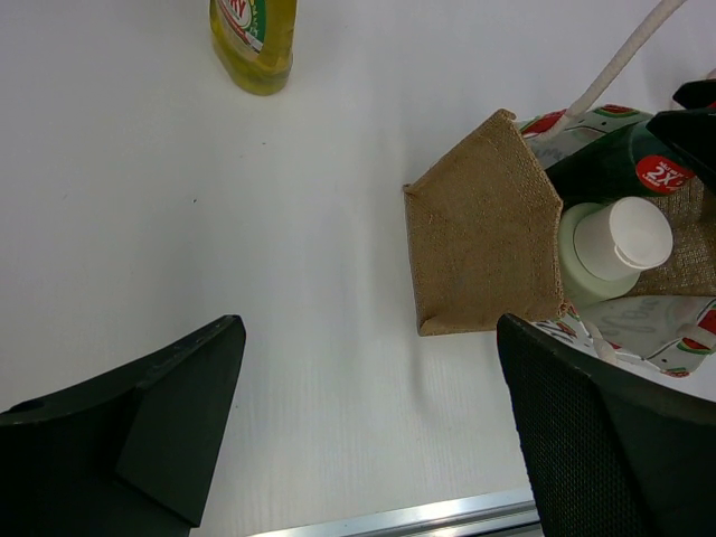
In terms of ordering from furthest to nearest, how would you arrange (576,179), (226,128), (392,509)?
(226,128) → (392,509) → (576,179)

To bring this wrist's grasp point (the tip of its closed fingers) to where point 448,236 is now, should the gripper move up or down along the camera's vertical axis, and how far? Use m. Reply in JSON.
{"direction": "up", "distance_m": 0.045}

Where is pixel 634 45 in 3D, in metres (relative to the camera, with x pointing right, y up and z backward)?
(0.150, 0.124, -0.239)

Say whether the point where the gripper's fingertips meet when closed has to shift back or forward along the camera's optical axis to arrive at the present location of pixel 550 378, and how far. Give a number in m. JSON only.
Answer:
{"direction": "back", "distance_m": 0.045}

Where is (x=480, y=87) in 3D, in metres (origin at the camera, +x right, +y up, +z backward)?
(0.122, 0.190, -0.455)

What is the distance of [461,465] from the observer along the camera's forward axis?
1.231 feet

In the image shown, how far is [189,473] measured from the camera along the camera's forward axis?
10.8 cm

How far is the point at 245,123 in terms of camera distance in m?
0.38

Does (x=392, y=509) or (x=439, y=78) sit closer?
(x=392, y=509)

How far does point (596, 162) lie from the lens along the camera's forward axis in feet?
0.99

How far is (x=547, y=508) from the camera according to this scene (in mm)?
107

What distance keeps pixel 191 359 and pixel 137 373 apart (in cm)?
1.5

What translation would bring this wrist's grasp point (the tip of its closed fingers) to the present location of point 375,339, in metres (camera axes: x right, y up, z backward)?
(0.009, -0.041, -0.226)

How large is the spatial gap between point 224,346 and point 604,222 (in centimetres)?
24.4

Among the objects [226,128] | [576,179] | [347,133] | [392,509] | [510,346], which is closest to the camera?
[510,346]

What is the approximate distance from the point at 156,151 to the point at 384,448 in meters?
0.31

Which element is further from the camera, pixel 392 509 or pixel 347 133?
pixel 347 133

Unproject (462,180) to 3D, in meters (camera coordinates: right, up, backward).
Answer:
(0.072, 0.064, -0.317)

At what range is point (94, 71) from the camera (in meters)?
0.36

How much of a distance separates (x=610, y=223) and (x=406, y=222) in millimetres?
176

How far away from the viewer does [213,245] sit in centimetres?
35.5

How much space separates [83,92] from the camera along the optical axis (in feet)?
1.15

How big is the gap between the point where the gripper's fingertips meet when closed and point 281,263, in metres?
0.23

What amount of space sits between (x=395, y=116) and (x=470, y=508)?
0.36 meters

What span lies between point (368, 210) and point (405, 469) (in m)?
0.22

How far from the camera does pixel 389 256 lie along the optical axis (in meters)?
0.39

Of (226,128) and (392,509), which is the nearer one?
(392,509)
